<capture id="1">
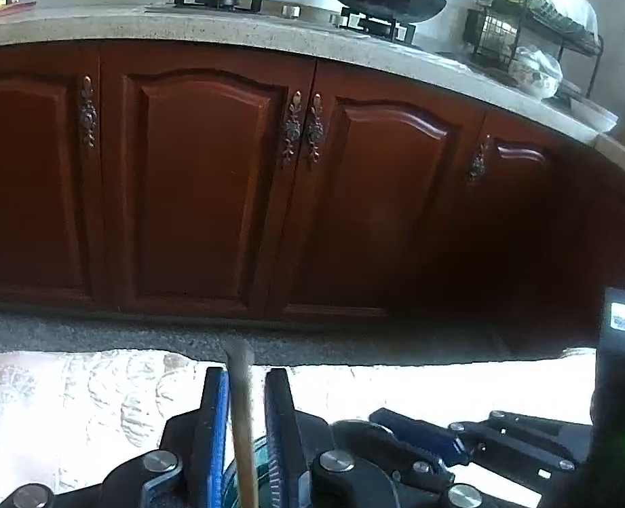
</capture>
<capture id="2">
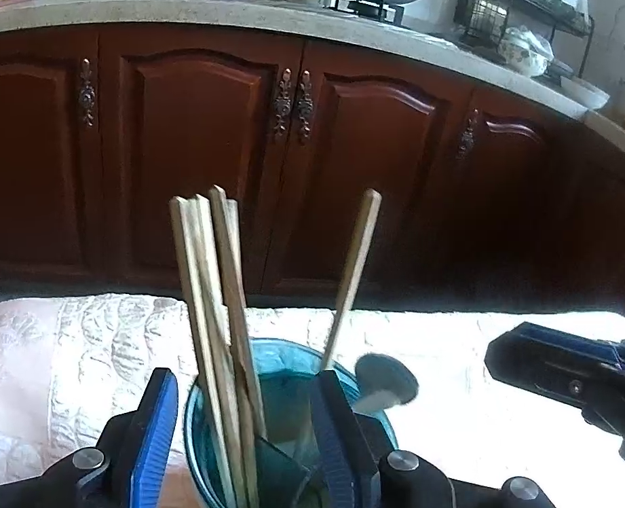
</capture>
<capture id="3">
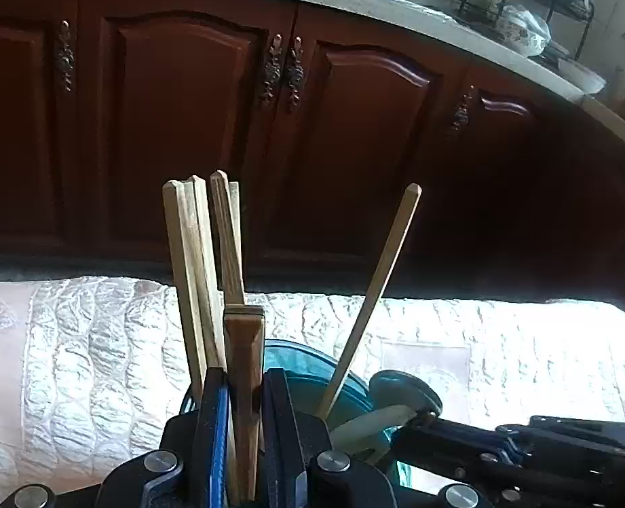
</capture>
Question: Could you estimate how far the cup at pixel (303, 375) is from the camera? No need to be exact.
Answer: approx. 9 inches

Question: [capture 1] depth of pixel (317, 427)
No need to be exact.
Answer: approx. 4 inches

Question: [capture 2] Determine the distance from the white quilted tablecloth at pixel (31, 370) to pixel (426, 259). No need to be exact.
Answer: approx. 41 inches

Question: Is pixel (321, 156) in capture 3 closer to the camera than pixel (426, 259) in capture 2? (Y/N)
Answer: Y

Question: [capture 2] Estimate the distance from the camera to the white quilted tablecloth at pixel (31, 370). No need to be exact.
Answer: approx. 11 inches

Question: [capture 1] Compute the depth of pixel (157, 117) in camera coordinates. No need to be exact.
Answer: approx. 29 inches

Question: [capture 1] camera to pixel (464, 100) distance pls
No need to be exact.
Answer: approx. 33 inches

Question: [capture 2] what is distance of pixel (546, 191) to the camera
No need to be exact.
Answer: approx. 43 inches

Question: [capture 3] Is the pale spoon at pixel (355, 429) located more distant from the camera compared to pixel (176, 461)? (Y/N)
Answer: Y

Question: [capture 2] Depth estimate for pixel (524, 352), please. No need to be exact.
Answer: approx. 5 inches

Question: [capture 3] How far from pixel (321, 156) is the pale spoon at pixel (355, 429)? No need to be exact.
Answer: approx. 30 inches

